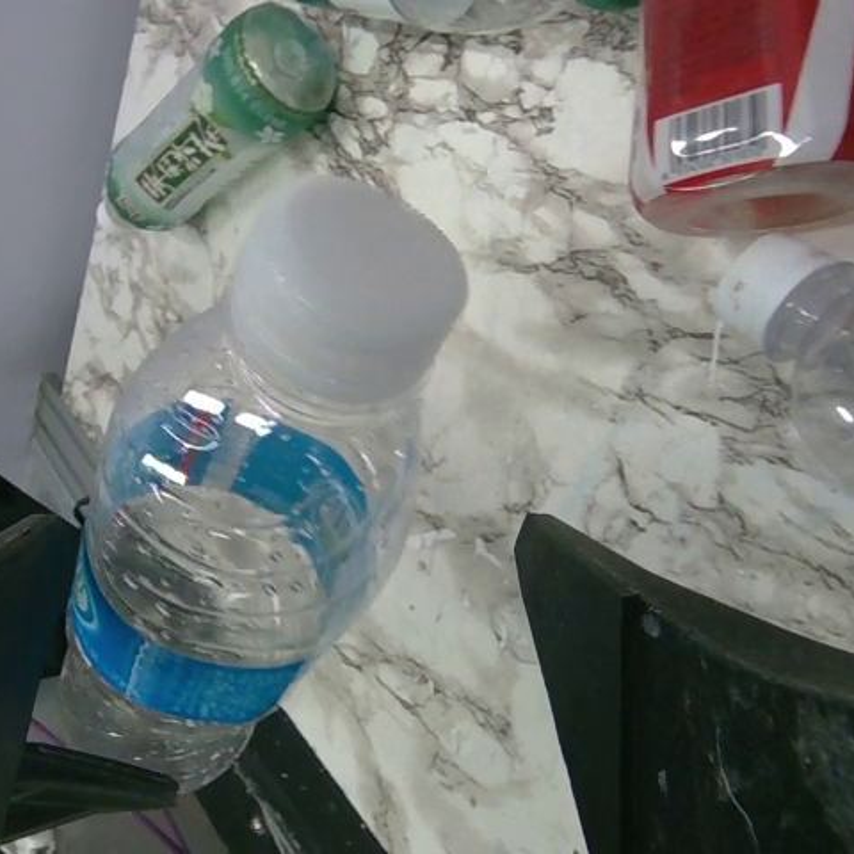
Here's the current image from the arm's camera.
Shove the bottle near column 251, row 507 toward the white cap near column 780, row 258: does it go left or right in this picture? right
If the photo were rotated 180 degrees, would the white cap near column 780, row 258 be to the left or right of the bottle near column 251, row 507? left
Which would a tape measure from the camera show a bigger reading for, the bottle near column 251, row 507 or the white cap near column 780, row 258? the white cap
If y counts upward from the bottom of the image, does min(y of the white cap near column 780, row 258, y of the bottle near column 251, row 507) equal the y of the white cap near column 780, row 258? no
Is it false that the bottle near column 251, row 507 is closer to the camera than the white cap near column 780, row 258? no
